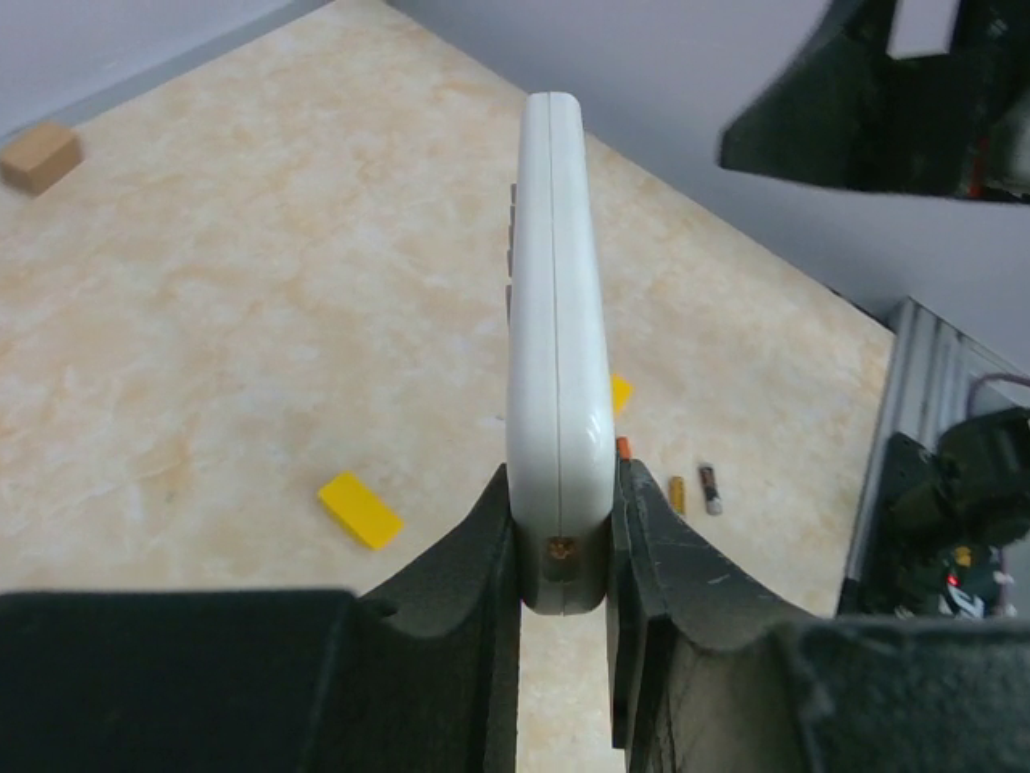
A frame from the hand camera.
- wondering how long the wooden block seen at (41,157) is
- About 5.7 cm
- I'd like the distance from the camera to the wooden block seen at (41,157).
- About 47.9 cm
